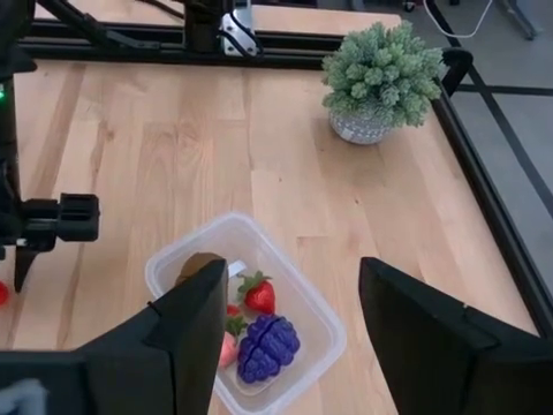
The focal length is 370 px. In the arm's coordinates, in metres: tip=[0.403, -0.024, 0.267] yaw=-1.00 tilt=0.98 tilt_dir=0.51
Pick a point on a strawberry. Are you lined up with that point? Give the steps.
Strawberry: at (257, 293)
Going straight down, the gripper lands at: (241, 407)
Offset right in the image: about 0.012 m
Offset up in the image: about 0.096 m
Image right, in the arm's axes = (cos(yaw), sin(yaw)) = (cos(-1.00), sin(-1.00)) = (0.540, -0.841)
Image up, in the arm's axes = (-sin(yaw), cos(yaw)) = (0.841, 0.540)
Move = offset right * image right + offset up * image up = 0.012 * (0.540, -0.841) + 0.096 * (0.841, 0.540) = (0.087, 0.042) m
Goal = tip + move = (0.403, -0.024) + (0.087, 0.042) = (0.490, 0.018) m
Length of the move = sqrt(0.087^2 + 0.042^2) = 0.097 m
Lined up (within 0.02 m)? 0.097 >= 0.02, so no
